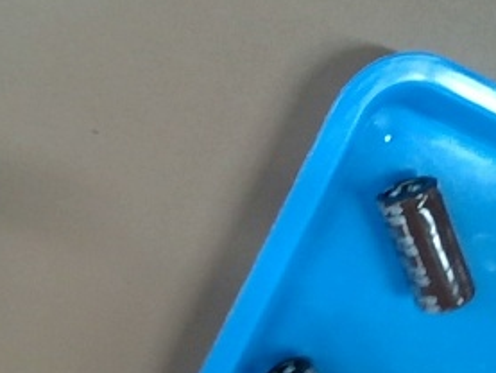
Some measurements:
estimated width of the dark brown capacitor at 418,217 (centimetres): 3
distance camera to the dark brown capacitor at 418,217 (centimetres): 32
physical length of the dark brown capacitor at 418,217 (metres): 0.06
